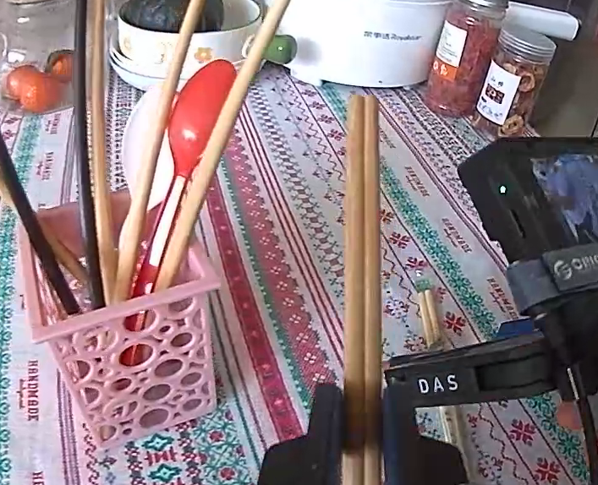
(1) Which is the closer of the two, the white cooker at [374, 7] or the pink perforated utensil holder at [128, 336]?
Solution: pink perforated utensil holder
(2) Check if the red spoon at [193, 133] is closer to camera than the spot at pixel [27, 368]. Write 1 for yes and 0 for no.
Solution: 1
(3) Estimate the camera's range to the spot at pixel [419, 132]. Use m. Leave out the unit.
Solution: 0.501
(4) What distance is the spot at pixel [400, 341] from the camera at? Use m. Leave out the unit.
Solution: 0.306
